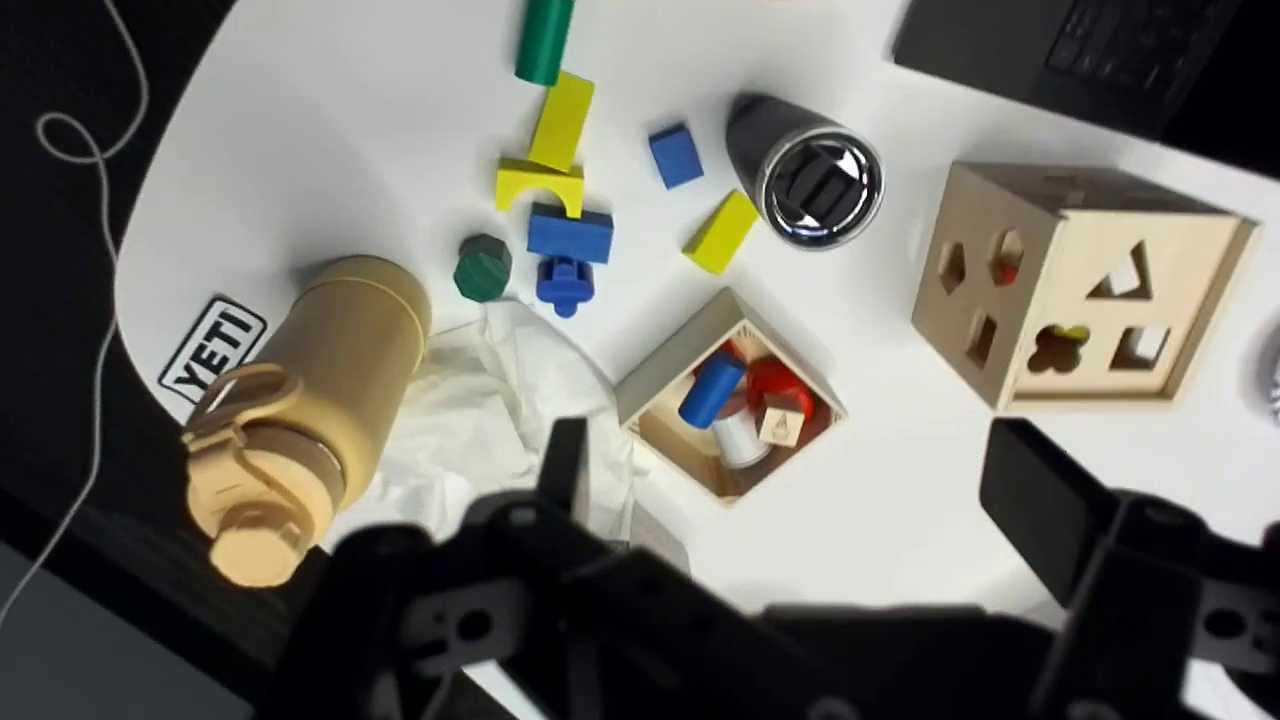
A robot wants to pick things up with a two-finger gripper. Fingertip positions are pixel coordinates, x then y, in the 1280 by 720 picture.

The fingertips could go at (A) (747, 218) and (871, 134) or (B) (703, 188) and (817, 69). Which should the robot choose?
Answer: A

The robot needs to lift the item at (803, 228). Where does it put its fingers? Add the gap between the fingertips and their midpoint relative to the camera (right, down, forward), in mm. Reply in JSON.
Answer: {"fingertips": [[756, 236], [867, 121]], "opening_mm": 90, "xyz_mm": [98, -109, 438]}

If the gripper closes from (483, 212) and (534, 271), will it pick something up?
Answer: No

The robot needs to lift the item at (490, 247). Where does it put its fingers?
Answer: [[488, 216], [490, 307]]

